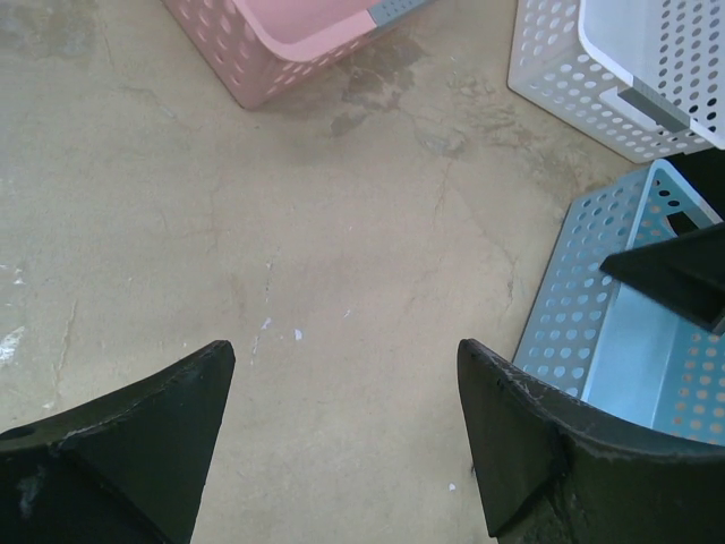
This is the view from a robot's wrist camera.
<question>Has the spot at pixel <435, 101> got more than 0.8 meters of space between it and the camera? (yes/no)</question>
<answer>no</answer>
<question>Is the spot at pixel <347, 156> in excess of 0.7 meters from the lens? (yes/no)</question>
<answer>no</answer>
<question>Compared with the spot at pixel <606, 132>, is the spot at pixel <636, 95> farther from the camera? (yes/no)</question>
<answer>no</answer>
